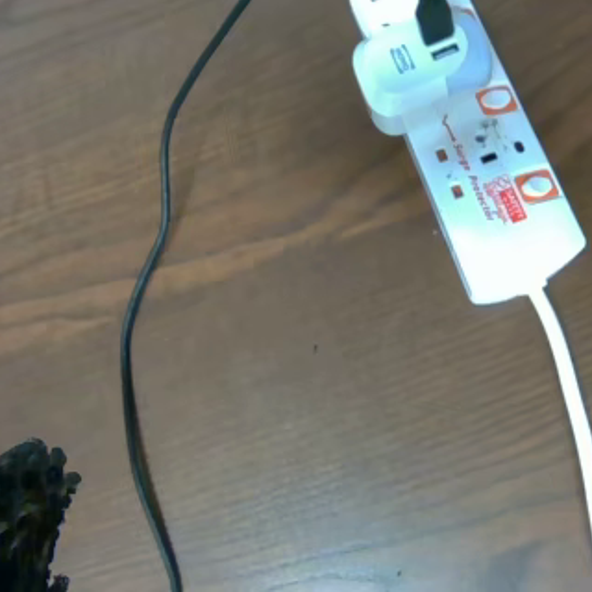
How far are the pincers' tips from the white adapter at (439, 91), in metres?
0.247m
